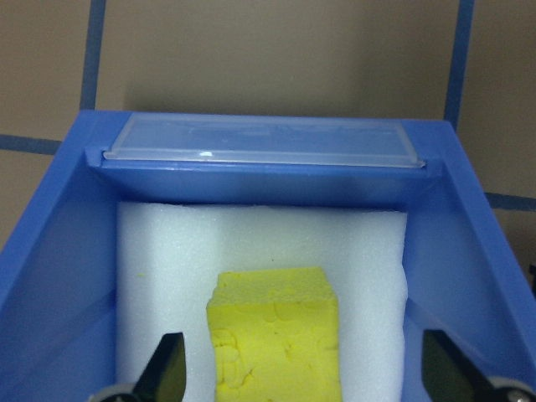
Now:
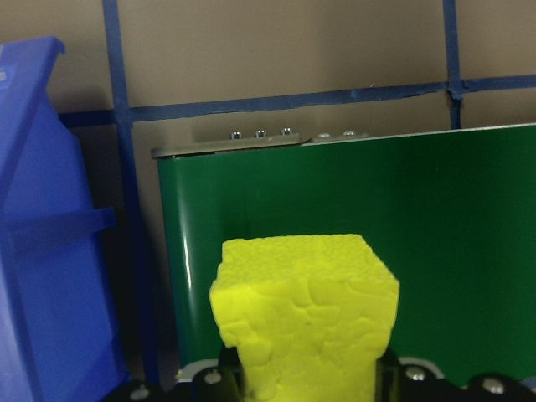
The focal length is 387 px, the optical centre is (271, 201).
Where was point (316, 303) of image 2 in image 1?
moved
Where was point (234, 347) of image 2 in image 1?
on the gripper
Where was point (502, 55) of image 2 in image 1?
out of view
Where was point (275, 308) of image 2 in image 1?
moved
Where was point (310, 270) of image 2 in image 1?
moved
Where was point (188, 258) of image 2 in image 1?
out of view
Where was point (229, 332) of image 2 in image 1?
moved
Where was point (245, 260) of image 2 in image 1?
moved
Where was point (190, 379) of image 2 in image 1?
on the gripper
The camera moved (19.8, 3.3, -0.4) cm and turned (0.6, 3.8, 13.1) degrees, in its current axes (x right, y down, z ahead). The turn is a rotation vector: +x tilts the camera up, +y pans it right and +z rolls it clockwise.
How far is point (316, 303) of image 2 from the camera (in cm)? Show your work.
Match in image 1: it moved, so can't triangulate
Depth ≈ 12.1 cm
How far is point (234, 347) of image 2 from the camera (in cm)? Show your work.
Match in image 1: it moves with the camera, so can't triangulate
Depth ≈ 12.6 cm
